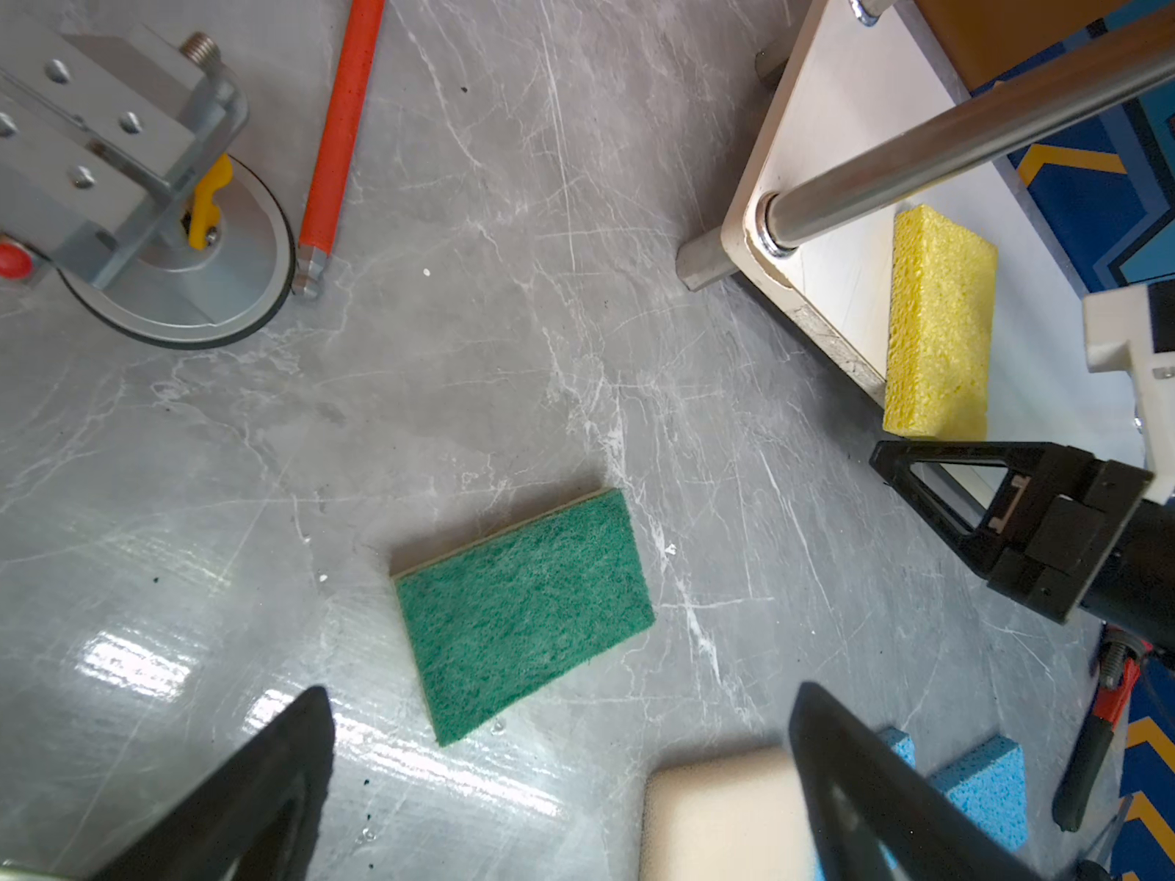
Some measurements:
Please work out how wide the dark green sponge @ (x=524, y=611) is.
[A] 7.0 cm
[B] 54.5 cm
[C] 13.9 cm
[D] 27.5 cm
A
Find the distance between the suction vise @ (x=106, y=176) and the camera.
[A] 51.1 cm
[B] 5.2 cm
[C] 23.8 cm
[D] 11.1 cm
D
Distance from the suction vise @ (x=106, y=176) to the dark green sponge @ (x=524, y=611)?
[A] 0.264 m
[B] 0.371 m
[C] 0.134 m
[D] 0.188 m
D
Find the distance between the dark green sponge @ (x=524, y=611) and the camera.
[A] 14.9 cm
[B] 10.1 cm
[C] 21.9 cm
C
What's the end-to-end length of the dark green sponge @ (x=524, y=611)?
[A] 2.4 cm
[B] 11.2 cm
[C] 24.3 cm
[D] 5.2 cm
B
